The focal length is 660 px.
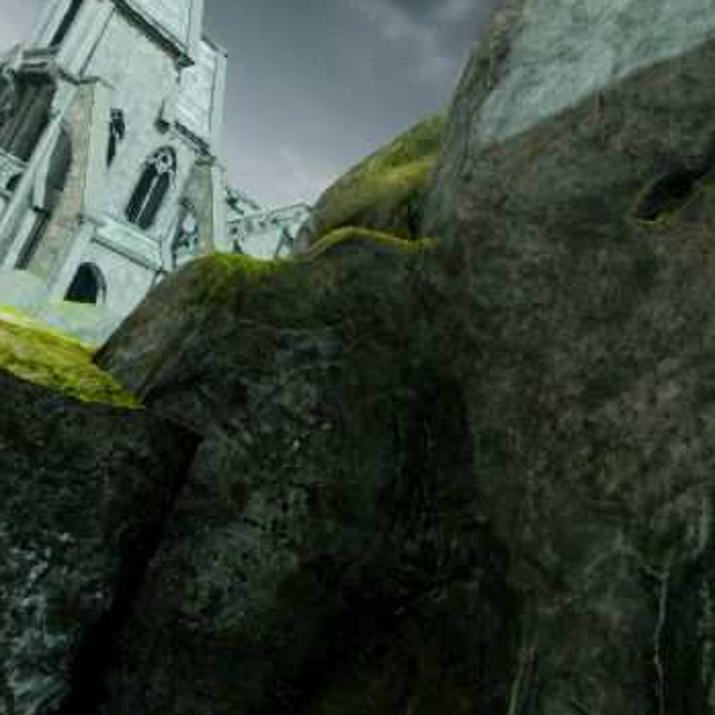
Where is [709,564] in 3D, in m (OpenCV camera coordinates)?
(1.05, 0.60, 2.05)

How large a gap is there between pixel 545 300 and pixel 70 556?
1982 millimetres

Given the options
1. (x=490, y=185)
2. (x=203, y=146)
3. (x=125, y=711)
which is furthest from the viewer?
(x=203, y=146)

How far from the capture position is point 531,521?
7.63ft

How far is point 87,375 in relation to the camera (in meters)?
2.75

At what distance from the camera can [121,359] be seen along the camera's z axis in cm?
303

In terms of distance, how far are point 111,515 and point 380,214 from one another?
2240 mm

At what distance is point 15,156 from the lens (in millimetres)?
28113

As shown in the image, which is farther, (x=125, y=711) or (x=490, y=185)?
(x=490, y=185)

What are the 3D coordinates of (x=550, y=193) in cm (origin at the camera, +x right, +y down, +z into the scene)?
(84, -72, 276)

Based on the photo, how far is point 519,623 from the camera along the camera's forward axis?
2202 mm

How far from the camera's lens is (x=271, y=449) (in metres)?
2.73

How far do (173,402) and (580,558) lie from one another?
1.60 m

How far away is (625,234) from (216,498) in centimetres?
191

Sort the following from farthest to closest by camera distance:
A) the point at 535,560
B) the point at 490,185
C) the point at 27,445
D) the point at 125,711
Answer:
the point at 490,185, the point at 125,711, the point at 27,445, the point at 535,560

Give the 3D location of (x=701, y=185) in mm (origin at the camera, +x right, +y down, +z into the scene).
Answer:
(1362, -685, 2477)

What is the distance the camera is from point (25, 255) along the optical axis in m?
25.9

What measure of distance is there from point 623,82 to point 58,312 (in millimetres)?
19003

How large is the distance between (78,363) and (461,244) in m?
1.77

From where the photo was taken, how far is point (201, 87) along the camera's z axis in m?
32.7

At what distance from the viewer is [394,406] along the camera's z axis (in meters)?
2.79

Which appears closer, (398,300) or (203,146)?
(398,300)

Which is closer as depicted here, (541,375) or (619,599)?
(619,599)
